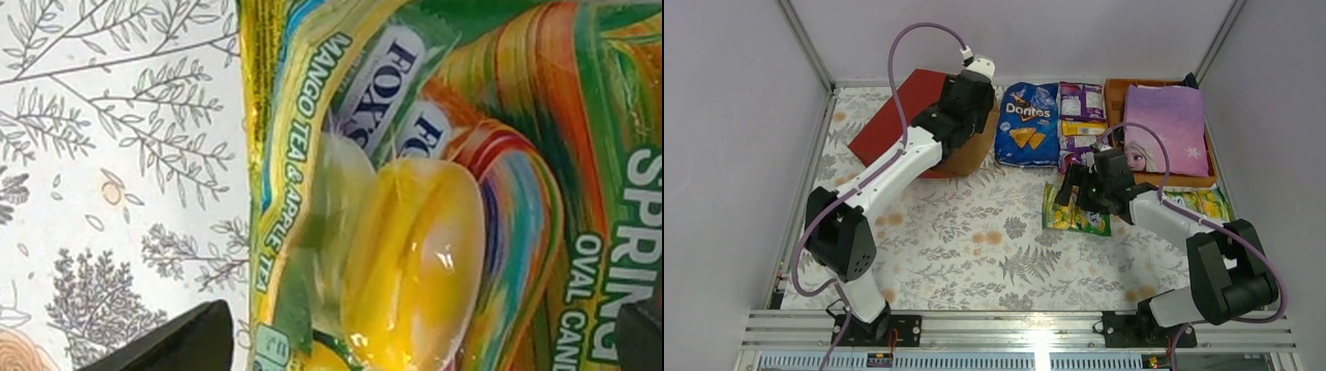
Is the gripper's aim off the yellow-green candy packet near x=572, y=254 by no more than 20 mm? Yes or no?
No
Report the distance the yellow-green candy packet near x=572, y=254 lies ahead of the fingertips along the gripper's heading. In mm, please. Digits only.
10
